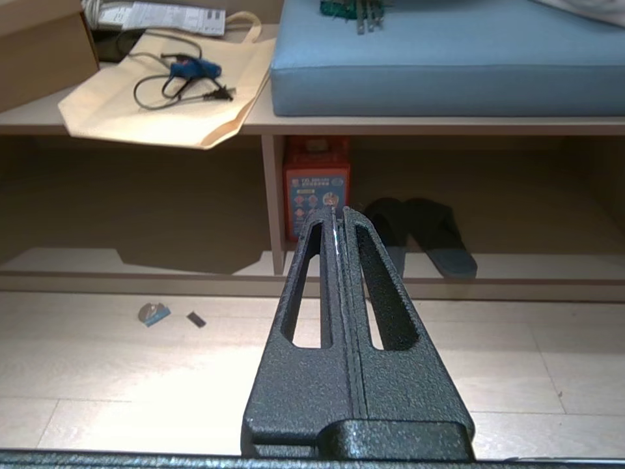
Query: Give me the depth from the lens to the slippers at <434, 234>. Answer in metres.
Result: The slippers at <434, 234> sits about 0.957 m away.
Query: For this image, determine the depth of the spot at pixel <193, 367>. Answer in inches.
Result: About 32.7 in.
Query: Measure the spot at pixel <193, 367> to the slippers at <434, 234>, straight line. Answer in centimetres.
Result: approx 58.1 cm
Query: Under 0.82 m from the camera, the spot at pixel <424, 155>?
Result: No
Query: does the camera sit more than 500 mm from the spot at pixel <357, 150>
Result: Yes
